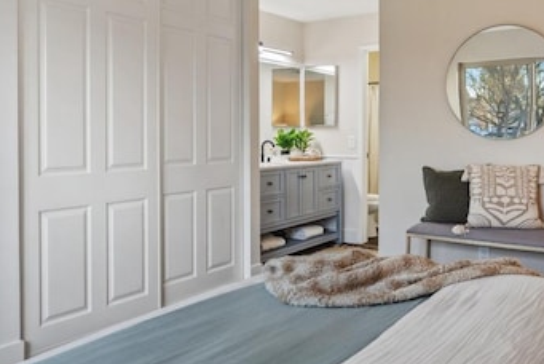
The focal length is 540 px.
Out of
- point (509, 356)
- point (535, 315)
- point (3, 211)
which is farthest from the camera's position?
point (3, 211)

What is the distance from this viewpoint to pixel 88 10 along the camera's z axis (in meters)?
3.01

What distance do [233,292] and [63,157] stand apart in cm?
157

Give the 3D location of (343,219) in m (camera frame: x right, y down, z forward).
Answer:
(0.77, 0.39, 5.64)

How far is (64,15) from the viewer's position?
2.92 metres

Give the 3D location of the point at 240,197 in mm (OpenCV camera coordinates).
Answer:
(-232, 111, 4108)

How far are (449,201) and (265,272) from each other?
206cm

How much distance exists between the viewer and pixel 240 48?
4.03 m

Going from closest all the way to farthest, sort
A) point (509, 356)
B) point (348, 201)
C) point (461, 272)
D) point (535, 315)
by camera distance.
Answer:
point (509, 356) → point (535, 315) → point (461, 272) → point (348, 201)

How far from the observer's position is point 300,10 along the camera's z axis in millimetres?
5191

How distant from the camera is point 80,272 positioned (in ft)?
10.1

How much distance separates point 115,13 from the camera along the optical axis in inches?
123

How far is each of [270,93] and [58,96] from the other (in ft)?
10.2

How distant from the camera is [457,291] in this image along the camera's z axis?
1667 mm

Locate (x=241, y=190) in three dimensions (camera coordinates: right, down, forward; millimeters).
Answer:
(-220, 62, 4117)

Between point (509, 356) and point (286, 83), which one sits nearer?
point (509, 356)

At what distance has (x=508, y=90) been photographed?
355 cm

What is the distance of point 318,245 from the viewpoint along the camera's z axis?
542 cm

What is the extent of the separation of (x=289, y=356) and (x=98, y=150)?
2166 millimetres

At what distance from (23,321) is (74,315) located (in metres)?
0.27

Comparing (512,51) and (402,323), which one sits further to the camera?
(512,51)

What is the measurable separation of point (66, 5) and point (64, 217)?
3.71ft
